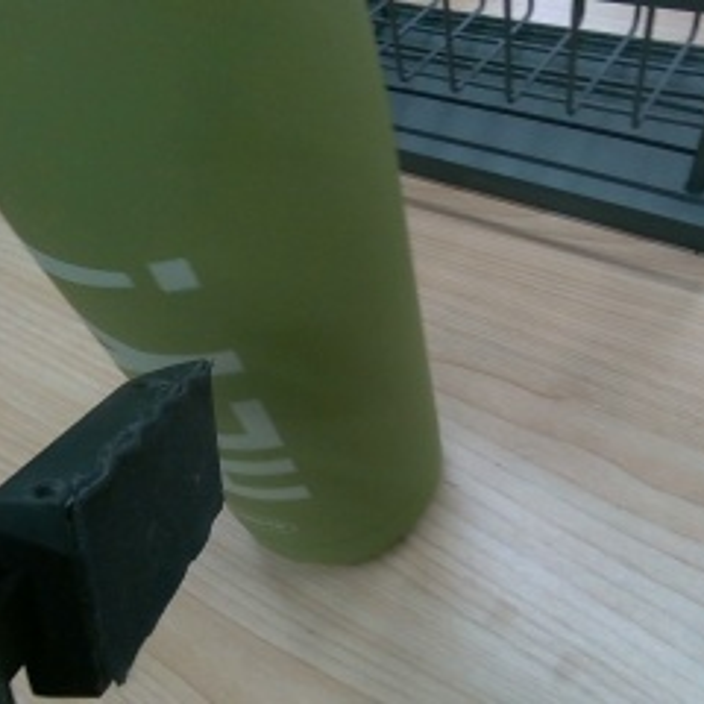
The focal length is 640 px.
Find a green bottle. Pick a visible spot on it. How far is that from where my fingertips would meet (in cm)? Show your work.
Where the fingertips would meet: pixel (477, 388), depth ≈ 11.2 cm
Green bottle: pixel (171, 130), depth ≈ 8.3 cm
Ahead = object depth - fingertip depth = 8.3 - 11.2 = -2.9 cm
Right of the fingertips ≈ -4.2 cm
Down from the fingertips ≈ -3.5 cm
Distance = √(ahead² + right² + down²) = √((-2.9)² + (-4.2)² + (-3.5)²) = 6.2 cm
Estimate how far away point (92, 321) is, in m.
0.110
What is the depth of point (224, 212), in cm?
9.3
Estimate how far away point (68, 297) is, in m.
0.110
